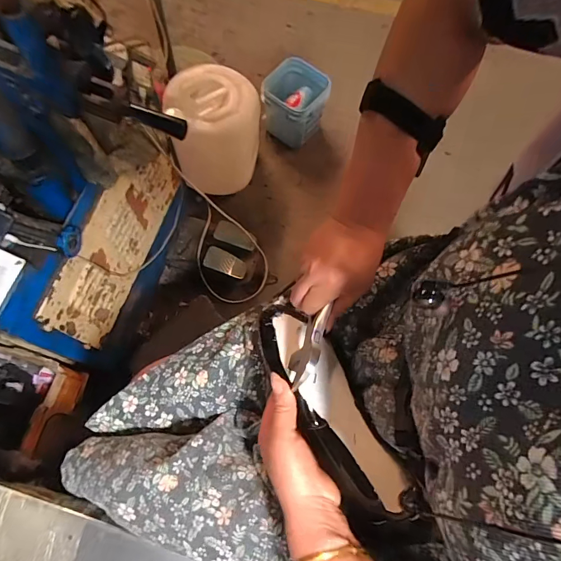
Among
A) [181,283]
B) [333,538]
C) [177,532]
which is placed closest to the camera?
[333,538]

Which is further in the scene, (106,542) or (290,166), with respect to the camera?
(290,166)

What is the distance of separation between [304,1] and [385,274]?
1.866 m

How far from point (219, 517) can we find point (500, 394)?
0.311 m

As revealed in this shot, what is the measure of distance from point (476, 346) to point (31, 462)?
2.577 ft

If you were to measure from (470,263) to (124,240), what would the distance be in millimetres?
885

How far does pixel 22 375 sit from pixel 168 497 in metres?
0.756

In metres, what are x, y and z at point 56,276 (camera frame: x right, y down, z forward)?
(-0.446, -0.005, 0.763)

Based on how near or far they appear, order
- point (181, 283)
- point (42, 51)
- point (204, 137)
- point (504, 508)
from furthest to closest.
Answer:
point (181, 283) → point (204, 137) → point (42, 51) → point (504, 508)

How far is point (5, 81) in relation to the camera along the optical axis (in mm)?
546

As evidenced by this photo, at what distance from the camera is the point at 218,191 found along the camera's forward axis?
1421 millimetres

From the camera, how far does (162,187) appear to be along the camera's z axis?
3.576 ft

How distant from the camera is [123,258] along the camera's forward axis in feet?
3.249

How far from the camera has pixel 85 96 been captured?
0.534 meters

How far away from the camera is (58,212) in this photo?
2.882 feet

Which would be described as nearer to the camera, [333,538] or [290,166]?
[333,538]

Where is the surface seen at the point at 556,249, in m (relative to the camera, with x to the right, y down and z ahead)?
(0.131, -0.014, 0.190)

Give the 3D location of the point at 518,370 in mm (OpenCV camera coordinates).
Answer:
(120, 46, 197)

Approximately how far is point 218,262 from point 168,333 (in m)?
0.289

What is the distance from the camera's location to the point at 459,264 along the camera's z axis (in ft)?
0.838

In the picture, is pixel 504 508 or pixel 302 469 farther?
pixel 302 469

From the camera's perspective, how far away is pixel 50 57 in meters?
0.500

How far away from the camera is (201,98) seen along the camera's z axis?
125.7 centimetres
